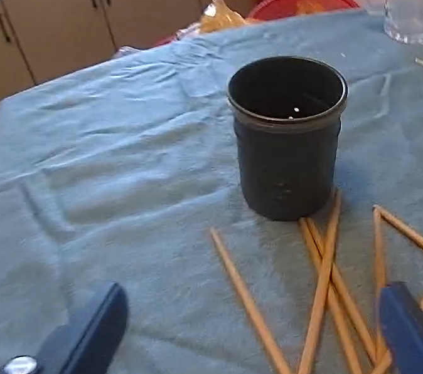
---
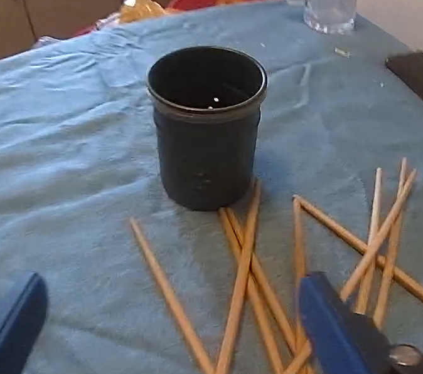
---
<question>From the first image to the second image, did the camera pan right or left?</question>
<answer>right</answer>
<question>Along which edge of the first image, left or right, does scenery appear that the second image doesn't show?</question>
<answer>left</answer>
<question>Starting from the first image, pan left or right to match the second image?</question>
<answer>right</answer>
